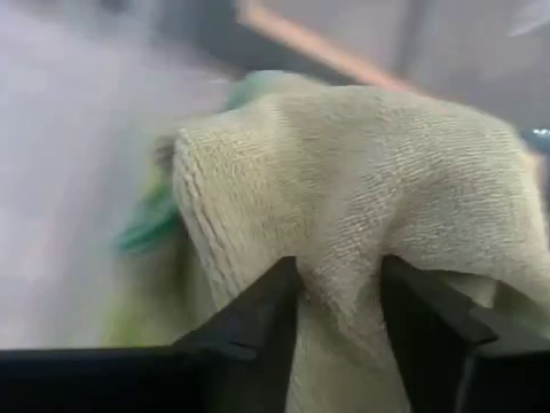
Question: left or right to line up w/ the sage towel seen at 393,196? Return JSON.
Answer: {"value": "right"}

